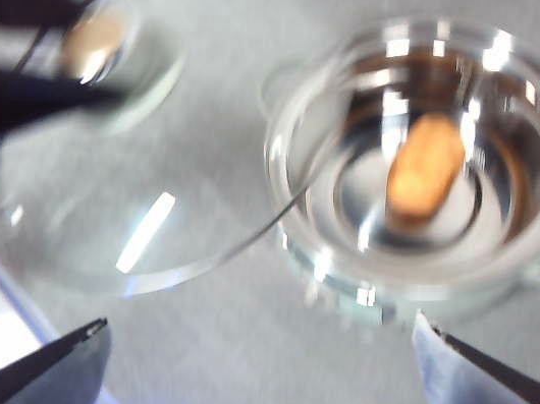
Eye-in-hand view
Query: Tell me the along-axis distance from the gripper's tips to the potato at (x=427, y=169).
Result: 264 millimetres.
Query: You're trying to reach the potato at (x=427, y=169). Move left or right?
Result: Right!
